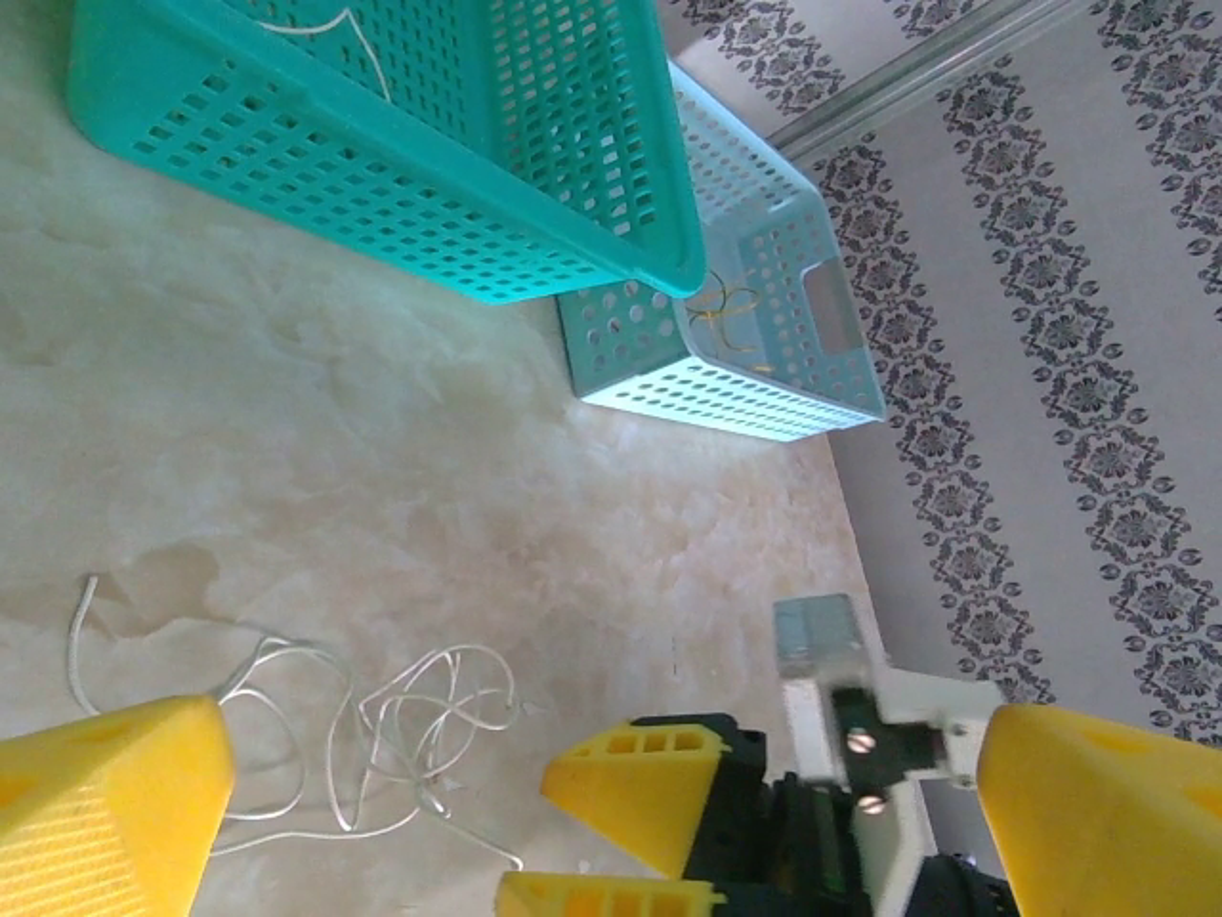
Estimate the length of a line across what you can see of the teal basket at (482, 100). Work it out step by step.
Actual span ≈ 23.8 cm
Edges: (107, 150), (682, 150)
Span in the image = 682 - 107 = 575 px
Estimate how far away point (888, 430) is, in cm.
74.9
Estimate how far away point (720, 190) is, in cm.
59.0
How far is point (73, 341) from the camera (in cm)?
23.0
